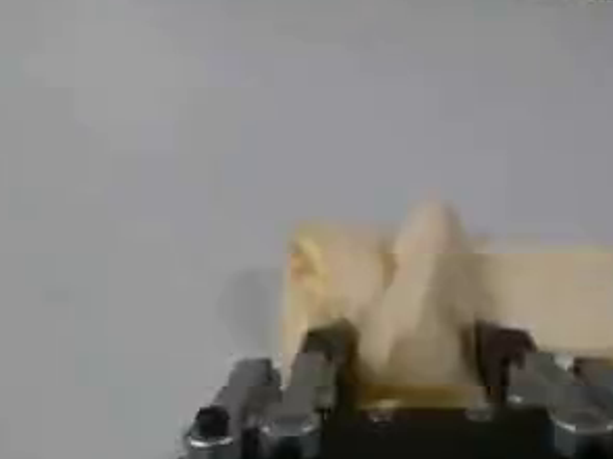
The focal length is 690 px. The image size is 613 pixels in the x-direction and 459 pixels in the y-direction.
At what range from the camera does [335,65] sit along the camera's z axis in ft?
1.396

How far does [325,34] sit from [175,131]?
0.165 metres

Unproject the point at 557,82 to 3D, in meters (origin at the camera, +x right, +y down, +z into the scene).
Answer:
(0.162, -0.095, 0.424)

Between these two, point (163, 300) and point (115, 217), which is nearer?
point (163, 300)

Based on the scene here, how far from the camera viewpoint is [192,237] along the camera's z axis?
28.1cm

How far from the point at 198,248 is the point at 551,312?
0.448 feet

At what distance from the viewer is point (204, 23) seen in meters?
0.472

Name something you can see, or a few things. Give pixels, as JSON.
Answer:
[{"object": "cream fabric", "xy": [416, 287]}]

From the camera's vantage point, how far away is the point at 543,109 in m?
0.392

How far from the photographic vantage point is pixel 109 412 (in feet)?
0.701

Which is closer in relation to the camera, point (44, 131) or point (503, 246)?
point (503, 246)

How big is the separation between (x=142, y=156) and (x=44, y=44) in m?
0.149

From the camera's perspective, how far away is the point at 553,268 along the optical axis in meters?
0.268

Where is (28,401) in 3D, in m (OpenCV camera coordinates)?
(-0.082, 0.050, 0.216)

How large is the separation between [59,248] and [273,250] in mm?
81

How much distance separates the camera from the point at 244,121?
1.188 ft

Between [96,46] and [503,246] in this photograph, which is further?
[96,46]

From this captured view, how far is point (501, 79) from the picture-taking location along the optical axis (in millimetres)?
421
